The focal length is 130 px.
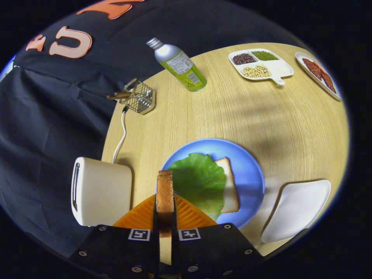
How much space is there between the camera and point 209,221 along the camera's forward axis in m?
0.081

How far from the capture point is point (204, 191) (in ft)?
0.631

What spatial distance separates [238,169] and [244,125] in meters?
0.098

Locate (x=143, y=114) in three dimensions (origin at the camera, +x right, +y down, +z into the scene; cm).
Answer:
(-14.7, -10.4, 42.8)

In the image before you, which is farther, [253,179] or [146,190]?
[146,190]

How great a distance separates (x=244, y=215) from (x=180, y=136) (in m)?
0.236

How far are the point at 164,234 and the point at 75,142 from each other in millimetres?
909

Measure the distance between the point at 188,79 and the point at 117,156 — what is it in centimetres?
39.0

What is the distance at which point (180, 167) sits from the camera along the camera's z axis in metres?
0.239

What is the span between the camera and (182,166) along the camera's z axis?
237 millimetres

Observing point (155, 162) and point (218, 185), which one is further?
point (155, 162)

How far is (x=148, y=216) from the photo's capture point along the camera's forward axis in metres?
0.085

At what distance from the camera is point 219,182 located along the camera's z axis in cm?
18.8

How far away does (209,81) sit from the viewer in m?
0.319

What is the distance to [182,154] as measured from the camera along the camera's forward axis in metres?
0.250

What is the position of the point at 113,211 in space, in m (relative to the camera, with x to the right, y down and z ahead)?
(-0.176, 0.212, 0.237)

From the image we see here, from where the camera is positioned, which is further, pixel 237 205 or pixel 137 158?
pixel 137 158

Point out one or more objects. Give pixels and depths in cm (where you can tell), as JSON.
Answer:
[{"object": "round wooden table", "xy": [262, 116], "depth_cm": 21.2}, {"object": "white toaster", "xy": [101, 192], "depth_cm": 22.7}, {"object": "wire holder", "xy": [140, 99]}, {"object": "empty white tray", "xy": [297, 209]}, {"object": "blue plate", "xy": [246, 162], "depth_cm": 18.2}, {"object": "green leaf", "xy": [200, 182], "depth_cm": 20.3}]
